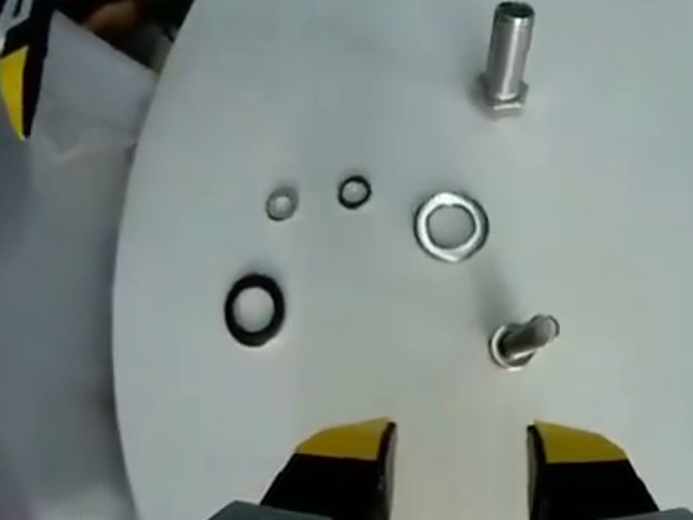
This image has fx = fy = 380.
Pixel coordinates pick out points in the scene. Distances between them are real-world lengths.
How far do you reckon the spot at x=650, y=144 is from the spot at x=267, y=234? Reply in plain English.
The distance of the spot at x=650, y=144 from the spot at x=267, y=234 is about 223 millimeters.
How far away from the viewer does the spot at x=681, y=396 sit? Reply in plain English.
The distance between the lens and the spot at x=681, y=396 is 118 millimeters.
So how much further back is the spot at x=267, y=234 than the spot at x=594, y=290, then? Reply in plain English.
Taking the spot at x=594, y=290 as the reference, the spot at x=267, y=234 is farther away by 50 millimeters.
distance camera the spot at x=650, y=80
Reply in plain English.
The spot at x=650, y=80 lies at roughly 176 millimeters from the camera.
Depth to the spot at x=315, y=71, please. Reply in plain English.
The distance between the lens and the spot at x=315, y=71 is 232 millimeters.
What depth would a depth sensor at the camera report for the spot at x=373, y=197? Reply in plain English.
The distance between the lens and the spot at x=373, y=197 is 189 millimeters.
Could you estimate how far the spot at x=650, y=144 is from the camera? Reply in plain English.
The spot at x=650, y=144 is at a depth of 162 millimeters.
